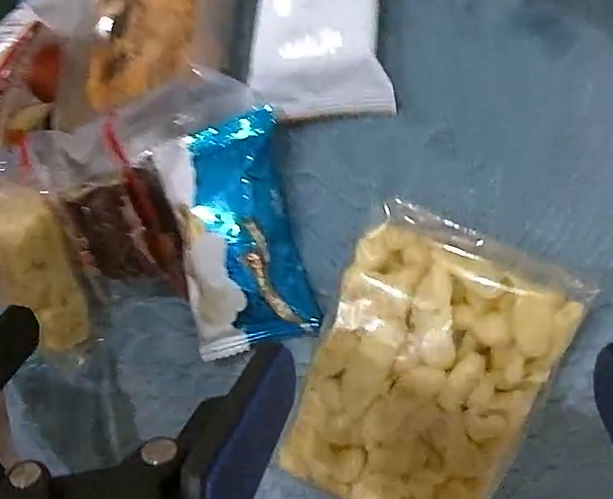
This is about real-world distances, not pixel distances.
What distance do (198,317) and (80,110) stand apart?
10.2 centimetres

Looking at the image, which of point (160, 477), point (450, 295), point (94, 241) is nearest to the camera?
point (160, 477)

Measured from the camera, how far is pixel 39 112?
0.208 meters

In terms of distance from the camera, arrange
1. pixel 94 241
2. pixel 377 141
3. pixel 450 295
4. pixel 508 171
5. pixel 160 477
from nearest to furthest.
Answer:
1. pixel 160 477
2. pixel 450 295
3. pixel 508 171
4. pixel 377 141
5. pixel 94 241

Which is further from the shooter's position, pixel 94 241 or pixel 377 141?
pixel 94 241

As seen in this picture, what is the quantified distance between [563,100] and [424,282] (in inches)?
2.89

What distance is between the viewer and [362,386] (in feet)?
0.436

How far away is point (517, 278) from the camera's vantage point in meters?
0.118

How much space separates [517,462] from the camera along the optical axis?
5.45 inches

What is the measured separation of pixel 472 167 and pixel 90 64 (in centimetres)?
16.3

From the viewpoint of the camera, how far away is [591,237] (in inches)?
5.15

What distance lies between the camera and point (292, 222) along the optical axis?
176mm

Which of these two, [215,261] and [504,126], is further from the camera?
[215,261]

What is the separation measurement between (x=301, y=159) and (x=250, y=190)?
2.3 cm

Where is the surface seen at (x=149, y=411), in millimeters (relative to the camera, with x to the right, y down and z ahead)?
(-73, 70, 209)

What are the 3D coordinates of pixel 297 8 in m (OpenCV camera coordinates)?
(-0.007, -0.081, 0.159)

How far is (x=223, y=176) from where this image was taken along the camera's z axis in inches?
6.57

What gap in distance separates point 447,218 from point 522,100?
45 millimetres

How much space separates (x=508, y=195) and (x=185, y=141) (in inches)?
4.48

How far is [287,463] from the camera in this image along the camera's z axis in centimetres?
14.5

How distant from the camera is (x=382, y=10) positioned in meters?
0.165

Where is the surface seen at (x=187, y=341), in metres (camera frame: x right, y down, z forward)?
(-0.049, 0.037, 0.198)

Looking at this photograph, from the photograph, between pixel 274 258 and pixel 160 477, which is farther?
pixel 274 258
